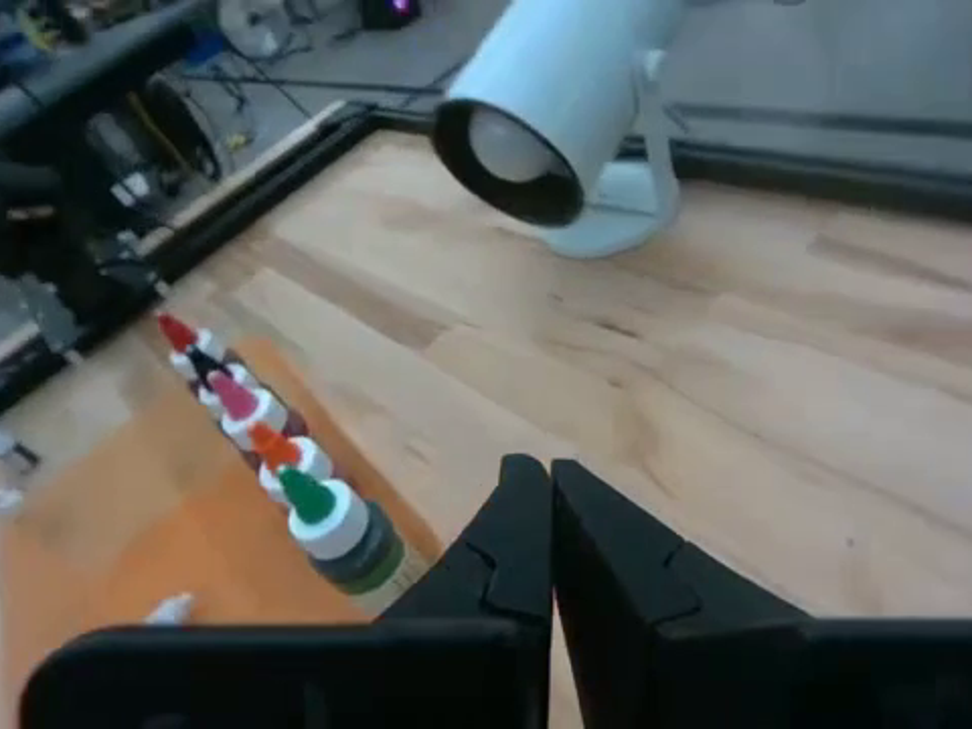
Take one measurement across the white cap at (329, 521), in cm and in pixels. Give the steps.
Real size ≈ 2.6 cm
Opposite edges: (304, 547), (356, 496)
Apparent size = √((356 − 304)² + (547 − 496)²) = 73 px
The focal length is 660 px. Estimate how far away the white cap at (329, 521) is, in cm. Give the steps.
Distance = focal length × real size / apparent size = 660 × 2.6 / 73 = 23.5 cm
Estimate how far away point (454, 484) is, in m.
0.363
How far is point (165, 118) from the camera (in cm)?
177.4
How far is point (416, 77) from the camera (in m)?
3.540
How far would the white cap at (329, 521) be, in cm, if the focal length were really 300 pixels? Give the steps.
Distance = focal length × real size / apparent size = 300 × 2.6 / 73 = 10.7 cm
